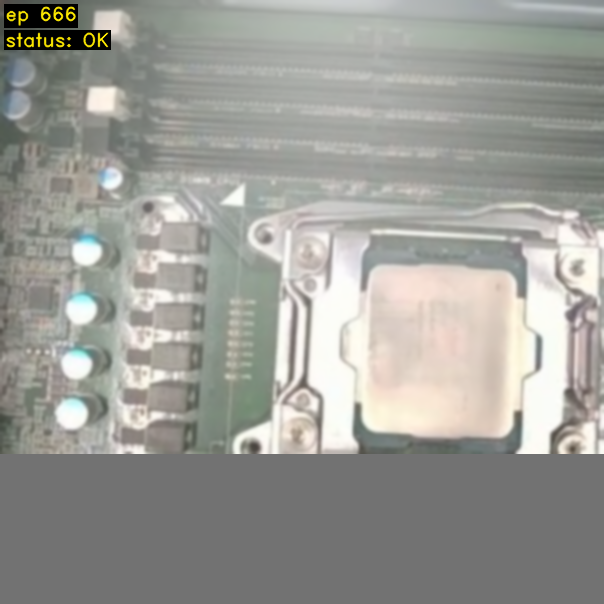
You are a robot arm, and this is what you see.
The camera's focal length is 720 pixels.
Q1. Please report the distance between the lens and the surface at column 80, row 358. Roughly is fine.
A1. It's 18 cm away.

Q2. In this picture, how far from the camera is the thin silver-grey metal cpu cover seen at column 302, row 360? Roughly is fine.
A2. Somewhere near 18 cm.

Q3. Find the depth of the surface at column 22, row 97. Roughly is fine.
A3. It's about 19 cm away.

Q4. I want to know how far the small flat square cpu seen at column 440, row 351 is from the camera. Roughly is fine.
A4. I'd say 18 cm.

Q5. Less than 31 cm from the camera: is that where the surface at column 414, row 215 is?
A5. Yes

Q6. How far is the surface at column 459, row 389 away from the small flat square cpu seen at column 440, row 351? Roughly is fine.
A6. My estimate is 1 cm.

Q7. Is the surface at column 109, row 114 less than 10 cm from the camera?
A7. No

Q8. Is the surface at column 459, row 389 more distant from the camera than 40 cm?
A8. No

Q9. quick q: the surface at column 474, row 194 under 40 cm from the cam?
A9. Yes

